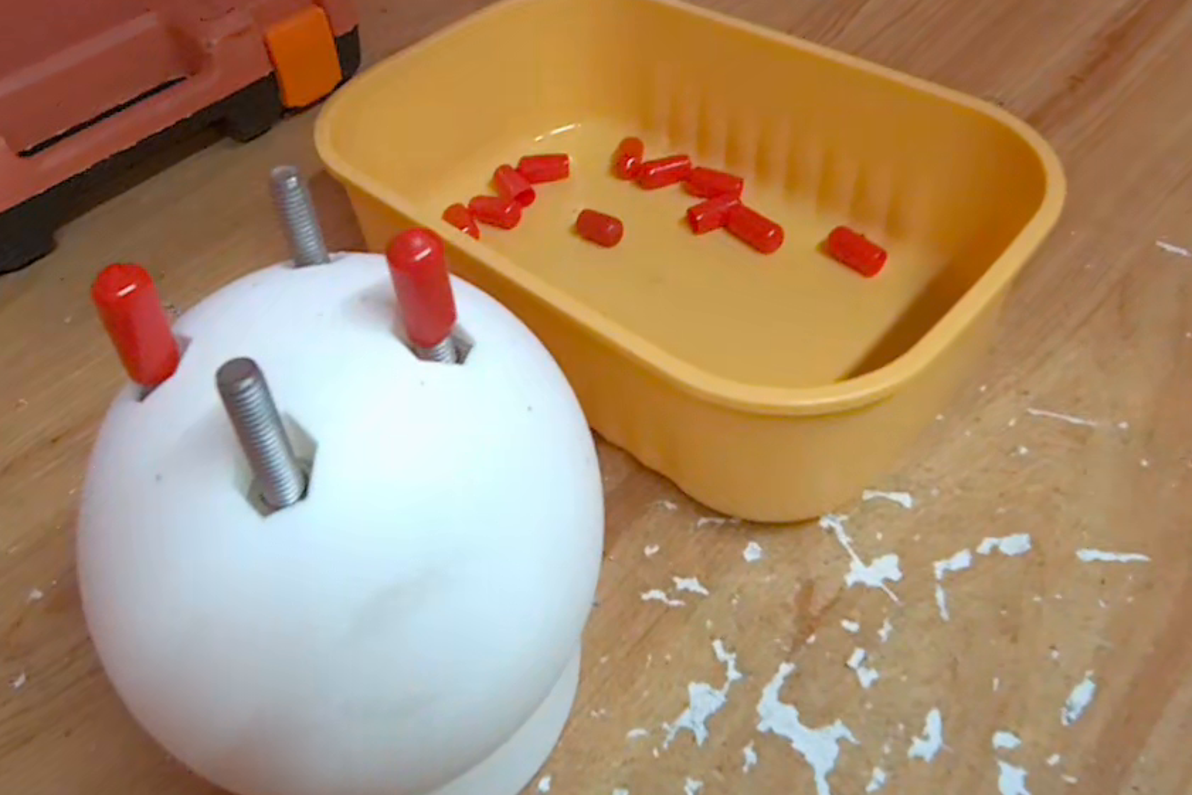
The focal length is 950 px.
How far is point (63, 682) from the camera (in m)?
0.271
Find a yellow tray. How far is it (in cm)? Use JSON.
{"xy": [747, 398], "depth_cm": 24.0}
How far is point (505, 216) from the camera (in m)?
0.401
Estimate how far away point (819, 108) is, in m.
0.369
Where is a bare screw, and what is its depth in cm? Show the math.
Position in the image: (247, 393)
Endpoints: (233, 359), (288, 506)
Size in pixels = √((288 − 233)² + (506 − 359)²) = 157 px
Physical size ≈ 2.8 cm
Distance = focal length × physical size ÷ size in pixels = 950 × 2.8 ÷ 157 = 16.9 cm
